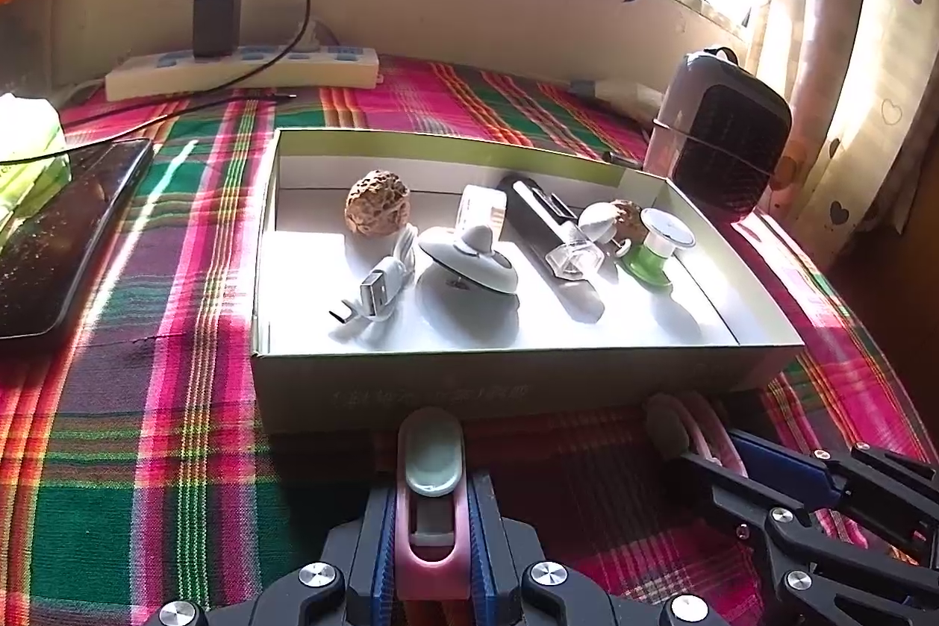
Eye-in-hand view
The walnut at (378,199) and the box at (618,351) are 4.5 in apart.
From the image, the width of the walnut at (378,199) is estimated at 1.1 in.
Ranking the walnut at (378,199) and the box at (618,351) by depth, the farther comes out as the walnut.
